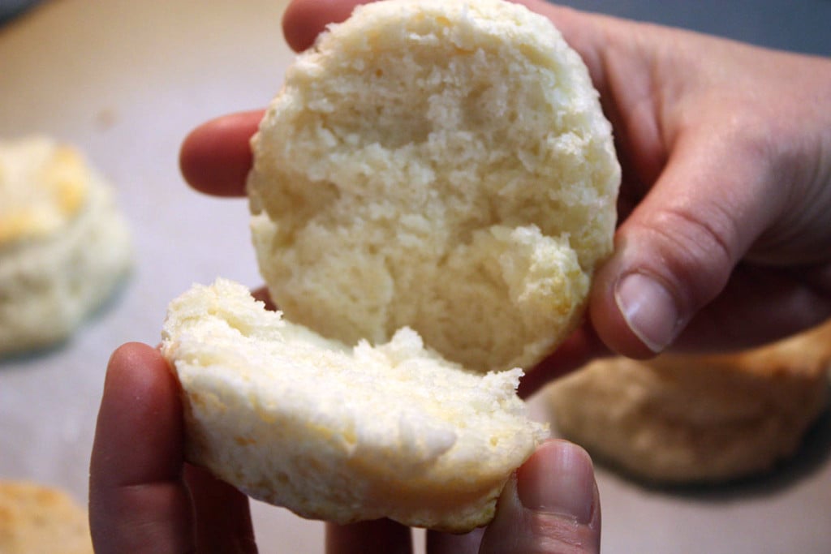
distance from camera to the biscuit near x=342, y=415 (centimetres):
16.3
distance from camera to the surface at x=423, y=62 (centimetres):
19.3
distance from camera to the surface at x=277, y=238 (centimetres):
21.3
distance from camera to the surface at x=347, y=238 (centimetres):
20.8
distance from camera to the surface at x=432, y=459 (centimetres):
16.6
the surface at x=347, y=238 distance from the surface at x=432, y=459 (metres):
0.056
